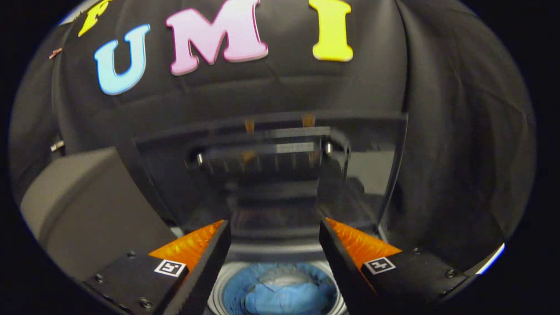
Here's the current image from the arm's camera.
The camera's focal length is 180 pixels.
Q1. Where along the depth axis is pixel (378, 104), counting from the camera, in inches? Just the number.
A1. 26.0

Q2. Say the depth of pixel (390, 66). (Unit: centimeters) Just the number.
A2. 56.8

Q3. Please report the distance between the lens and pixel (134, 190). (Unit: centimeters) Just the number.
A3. 24.7

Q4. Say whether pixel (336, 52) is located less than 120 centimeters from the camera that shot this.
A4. yes

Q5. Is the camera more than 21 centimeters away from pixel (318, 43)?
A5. yes

